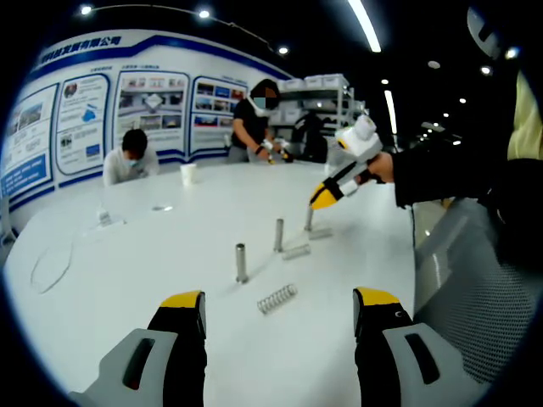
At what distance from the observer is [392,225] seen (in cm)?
43.1

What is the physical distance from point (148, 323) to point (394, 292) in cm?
33.3

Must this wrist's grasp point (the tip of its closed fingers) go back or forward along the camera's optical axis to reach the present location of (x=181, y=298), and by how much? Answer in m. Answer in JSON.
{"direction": "back", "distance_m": 0.030}

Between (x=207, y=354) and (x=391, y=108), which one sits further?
(x=391, y=108)

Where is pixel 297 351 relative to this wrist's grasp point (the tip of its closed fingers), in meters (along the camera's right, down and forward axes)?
(0.018, 0.084, 0.021)

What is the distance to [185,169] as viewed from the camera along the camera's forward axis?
0.651 m

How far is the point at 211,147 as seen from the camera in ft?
7.796

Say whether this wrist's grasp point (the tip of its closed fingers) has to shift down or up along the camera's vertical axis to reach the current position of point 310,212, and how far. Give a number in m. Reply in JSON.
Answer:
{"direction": "up", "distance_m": 0.050}

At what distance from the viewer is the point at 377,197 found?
0.704 metres

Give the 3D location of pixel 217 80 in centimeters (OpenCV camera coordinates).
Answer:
(-83.6, -183.9, 200.0)

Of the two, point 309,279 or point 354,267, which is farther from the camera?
point 354,267

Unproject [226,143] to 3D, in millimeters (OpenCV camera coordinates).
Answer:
(-471, -611, 1578)

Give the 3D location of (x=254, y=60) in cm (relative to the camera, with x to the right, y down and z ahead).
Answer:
(-37.6, -253.6, 230.0)

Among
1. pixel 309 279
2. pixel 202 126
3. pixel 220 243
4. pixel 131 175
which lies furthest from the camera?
pixel 202 126

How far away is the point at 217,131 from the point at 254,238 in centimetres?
247.7

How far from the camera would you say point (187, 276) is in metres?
0.223

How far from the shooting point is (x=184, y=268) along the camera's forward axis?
238mm

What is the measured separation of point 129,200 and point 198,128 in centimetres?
200.7

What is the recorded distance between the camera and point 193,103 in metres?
1.886

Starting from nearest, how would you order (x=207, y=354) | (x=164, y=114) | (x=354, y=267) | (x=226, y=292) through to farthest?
(x=207, y=354), (x=226, y=292), (x=354, y=267), (x=164, y=114)

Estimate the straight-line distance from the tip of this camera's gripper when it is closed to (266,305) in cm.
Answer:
10.0

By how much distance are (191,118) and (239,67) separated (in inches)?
47.50

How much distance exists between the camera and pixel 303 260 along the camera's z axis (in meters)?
0.287

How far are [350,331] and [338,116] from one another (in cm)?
238.8

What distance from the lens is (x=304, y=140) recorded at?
2.567 metres

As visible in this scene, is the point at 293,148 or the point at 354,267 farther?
the point at 293,148

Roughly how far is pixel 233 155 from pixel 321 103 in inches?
104.42
